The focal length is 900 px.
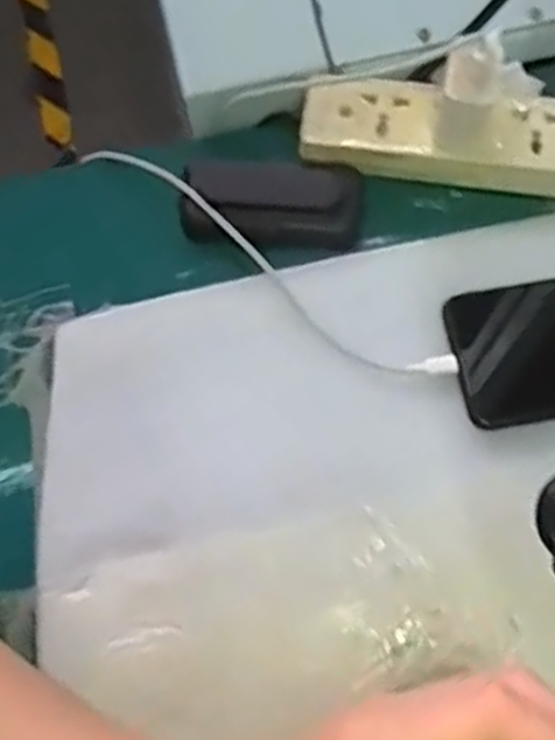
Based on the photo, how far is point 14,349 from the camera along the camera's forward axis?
1.675 ft

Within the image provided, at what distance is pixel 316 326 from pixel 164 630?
17.3 centimetres

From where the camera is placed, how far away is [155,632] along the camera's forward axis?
461mm

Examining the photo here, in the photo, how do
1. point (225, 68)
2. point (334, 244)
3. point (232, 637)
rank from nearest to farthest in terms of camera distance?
point (232, 637), point (334, 244), point (225, 68)

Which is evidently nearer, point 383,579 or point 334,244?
point 383,579

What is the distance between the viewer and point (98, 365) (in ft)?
1.619

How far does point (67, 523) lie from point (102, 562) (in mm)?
27

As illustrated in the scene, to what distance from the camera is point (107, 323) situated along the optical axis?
1.652ft

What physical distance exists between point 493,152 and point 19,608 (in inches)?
14.02

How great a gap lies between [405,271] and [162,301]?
13.7cm

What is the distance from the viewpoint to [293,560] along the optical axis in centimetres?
47.0

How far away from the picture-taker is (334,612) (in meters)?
0.462

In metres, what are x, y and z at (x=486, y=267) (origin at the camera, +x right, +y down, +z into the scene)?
(0.117, -0.057, 0.499)

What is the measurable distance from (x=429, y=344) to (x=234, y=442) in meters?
0.117

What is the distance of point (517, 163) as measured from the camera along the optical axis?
20.16 inches

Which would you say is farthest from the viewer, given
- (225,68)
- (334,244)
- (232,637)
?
(225,68)

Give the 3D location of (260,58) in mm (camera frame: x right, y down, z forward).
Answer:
(-12, -225, 629)

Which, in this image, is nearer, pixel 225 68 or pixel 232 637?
pixel 232 637

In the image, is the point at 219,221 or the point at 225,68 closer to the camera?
the point at 219,221

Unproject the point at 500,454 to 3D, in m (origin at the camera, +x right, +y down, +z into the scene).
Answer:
(0.116, 0.043, 0.475)

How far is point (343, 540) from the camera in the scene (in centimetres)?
47.0

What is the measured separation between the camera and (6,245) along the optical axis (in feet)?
1.865

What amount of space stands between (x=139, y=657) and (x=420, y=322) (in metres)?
0.222
